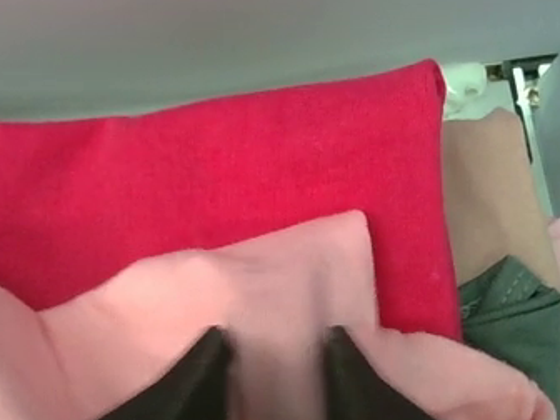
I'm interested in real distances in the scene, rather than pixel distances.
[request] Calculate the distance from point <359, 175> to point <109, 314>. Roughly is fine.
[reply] 7 cm
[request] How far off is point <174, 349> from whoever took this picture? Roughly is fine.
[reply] 16 cm
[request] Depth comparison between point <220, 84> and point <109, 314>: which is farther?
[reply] Point <220, 84>
